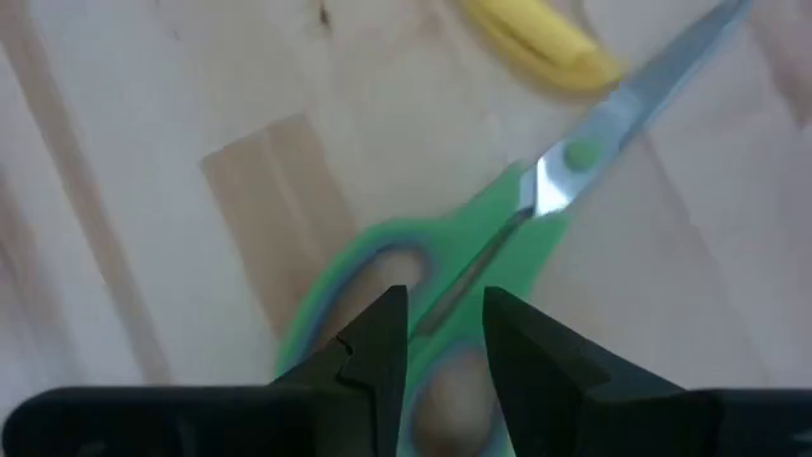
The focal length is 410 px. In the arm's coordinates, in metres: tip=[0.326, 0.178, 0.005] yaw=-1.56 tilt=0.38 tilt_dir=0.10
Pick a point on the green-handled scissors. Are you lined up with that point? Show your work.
Green-handled scissors: pixel (419, 272)
Going straight down, the gripper lands at: (443, 294)
Error right in the image ≈ -0.008 m
Error up in the image ≈ 0.006 m
Image right, in the arm's axes = (cos(yaw), sin(yaw)) = (cos(-1.56), sin(-1.56)) = (0.011, -1.000)
Image up, in the arm's axes = (-sin(yaw), cos(yaw)) = (1.000, 0.011)
Move = error right × image right + error up × image up = -0.008 × (0.011, -1.000) + 0.006 × (1.000, 0.011) = (0.006, 0.008) m
Goal = tip + move = (0.326, 0.178) + (0.006, 0.008) = (0.332, 0.186) m
Distance to move = √(0.006² + 0.008²) = 0.010 m
Lined up (within 0.02 m)? 0.010 < 0.02, so yes
